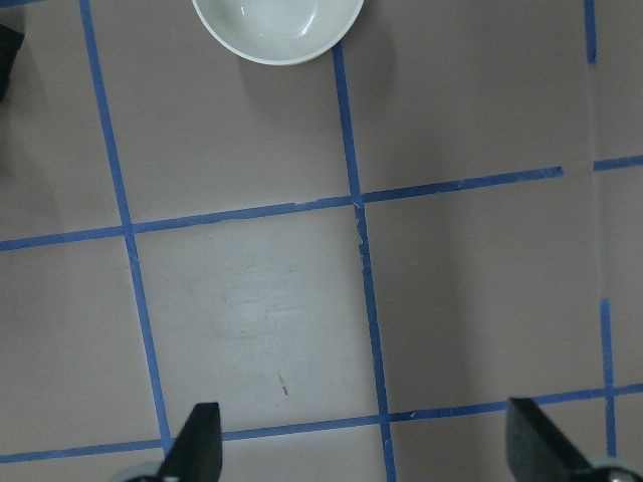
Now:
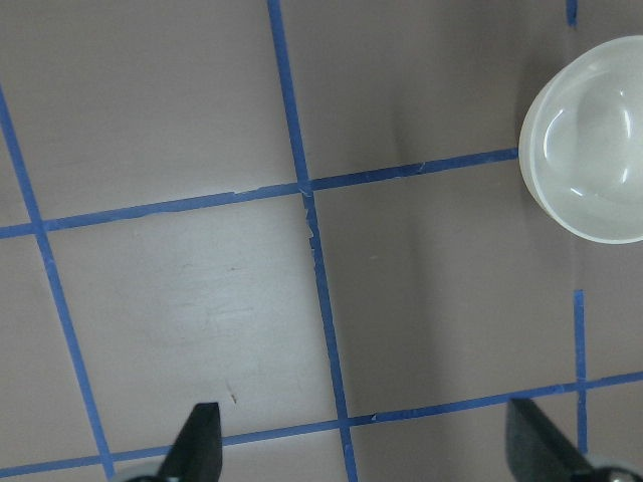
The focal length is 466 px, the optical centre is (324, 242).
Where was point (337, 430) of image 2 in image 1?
[377, 425]
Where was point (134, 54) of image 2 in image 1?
[218, 86]
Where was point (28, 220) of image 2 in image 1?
[120, 223]
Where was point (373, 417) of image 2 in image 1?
[411, 414]
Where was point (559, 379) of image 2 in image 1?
[588, 384]
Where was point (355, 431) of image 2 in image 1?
[394, 427]
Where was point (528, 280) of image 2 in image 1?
[557, 289]
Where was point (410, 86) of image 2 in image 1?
[450, 115]
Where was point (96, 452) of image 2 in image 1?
[159, 436]
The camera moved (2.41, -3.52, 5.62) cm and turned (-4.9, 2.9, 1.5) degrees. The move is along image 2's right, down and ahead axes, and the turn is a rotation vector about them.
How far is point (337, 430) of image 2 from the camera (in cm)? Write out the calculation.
In image 1: (377, 425)
Lens distortion: small
With the camera's turn undone = (377, 425) rotated by (4.9, -2.9, -1.5) degrees = (356, 379)
Disparity in y = 379 - 430 = -51 px
Pixels from centre = 379 - 242 = 137 px
Depth = (focal length * move down - pixels from centre * move ahead) / disparity = (466 * (-3.52) - 137 * 5.62) / (-51) = (-1640.32 - 769.94) / (-51) = -2410.26 / (-51) = 47.3 cm
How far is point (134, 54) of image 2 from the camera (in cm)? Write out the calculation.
In image 1: (218, 86)
Lens distortion: small
With the camera's turn undone = (218, 86) rotated by (4.9, -2.9, -1.5) degrees = (184, 41)
Disparity in x = 184 - 134 = 50 px
Pixels from centre = 184 - 324 = -140 px
Depth = (focal length * move right - pixels from centre * move ahead) / disparity = (466 * 2.41 - (-140) * 5.62) / 50 = (1123.06 - (-786.8)) / 50 = 1909.86 / 50 = 38.2 cm
